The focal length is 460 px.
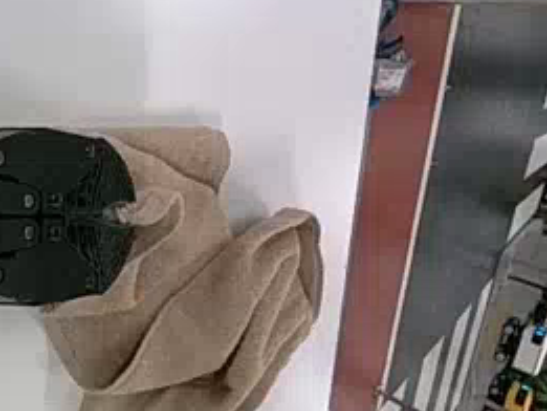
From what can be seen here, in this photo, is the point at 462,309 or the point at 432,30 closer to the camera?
the point at 432,30

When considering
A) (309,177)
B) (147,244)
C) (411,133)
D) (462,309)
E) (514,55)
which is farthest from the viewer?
(462,309)

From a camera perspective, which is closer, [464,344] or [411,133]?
[411,133]

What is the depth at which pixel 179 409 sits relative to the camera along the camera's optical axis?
0.403m

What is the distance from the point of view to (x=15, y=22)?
0.253 meters

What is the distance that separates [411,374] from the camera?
4.137 m

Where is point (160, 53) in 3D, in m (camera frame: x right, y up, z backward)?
(-0.080, 0.108, -0.327)

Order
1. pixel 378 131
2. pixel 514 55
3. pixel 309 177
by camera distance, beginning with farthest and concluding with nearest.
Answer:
pixel 514 55, pixel 378 131, pixel 309 177

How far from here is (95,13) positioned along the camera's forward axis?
285 millimetres

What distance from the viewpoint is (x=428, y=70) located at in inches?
103.82

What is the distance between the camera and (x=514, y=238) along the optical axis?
6.394m

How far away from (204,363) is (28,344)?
0.136m

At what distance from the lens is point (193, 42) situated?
346 millimetres

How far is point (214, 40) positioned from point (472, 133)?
3692mm

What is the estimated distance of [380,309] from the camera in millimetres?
3090

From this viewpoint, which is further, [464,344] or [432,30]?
[464,344]

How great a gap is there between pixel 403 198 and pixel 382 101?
0.781 meters

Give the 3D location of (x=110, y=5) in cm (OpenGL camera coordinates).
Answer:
(-10.3, 12.6, -29.0)

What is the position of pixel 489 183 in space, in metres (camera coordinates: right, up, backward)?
(2.155, 0.220, -4.456)

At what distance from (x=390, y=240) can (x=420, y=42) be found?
1185 mm

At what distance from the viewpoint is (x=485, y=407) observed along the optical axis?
795.1cm

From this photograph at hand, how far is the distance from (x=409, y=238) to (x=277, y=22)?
292.2 cm

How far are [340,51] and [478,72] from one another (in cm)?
332.9
